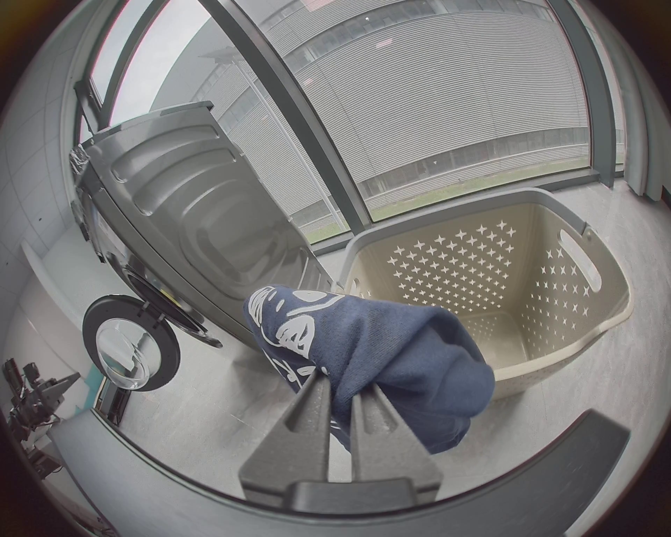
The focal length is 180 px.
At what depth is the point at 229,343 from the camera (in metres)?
0.407

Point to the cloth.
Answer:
[391,349]

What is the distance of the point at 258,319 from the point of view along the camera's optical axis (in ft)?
0.354

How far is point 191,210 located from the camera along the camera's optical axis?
0.299 m

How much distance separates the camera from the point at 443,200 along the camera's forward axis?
787mm

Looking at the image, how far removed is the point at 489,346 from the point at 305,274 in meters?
0.567

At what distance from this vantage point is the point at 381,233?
12.69 inches

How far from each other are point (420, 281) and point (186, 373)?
1522 millimetres

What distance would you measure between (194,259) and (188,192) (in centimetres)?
14.5

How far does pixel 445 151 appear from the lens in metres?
0.638

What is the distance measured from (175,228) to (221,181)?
171mm

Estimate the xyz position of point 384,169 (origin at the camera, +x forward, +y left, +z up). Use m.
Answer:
(0.762, -0.226, 0.459)

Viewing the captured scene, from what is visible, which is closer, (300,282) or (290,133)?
(300,282)

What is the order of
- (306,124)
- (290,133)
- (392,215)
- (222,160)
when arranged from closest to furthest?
(222,160) < (306,124) < (290,133) < (392,215)

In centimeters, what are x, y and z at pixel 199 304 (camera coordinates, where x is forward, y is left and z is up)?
(28.8, 25.5, -6.8)

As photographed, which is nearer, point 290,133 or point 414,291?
point 414,291

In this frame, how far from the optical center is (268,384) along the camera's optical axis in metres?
0.608

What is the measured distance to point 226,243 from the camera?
14.27 inches
